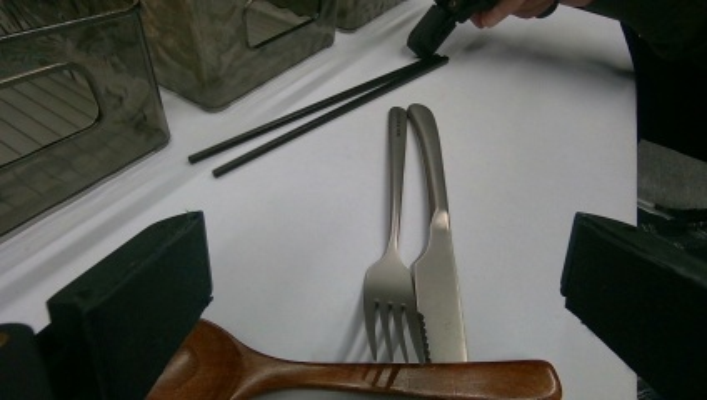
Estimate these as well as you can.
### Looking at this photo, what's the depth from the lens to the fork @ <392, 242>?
18.6 centimetres

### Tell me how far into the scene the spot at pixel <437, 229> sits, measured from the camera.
19.4 centimetres

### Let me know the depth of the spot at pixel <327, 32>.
30.9 centimetres

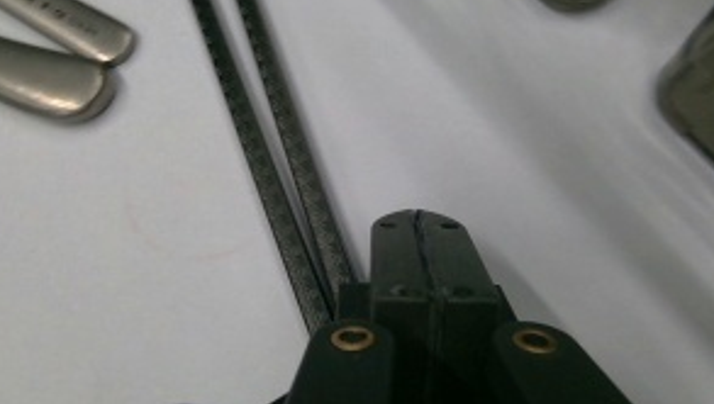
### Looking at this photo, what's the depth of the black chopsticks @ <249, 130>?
12.5 centimetres

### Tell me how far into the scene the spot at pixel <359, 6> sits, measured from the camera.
13.3 centimetres

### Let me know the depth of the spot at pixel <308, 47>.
13.1 centimetres

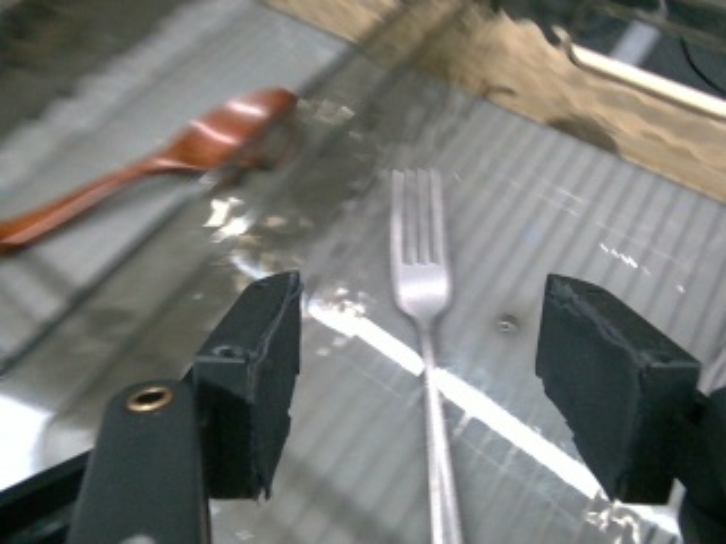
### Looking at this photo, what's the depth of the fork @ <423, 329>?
20.5 centimetres

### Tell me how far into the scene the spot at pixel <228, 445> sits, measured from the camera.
7.1 centimetres

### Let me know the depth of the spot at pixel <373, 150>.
22.3 centimetres

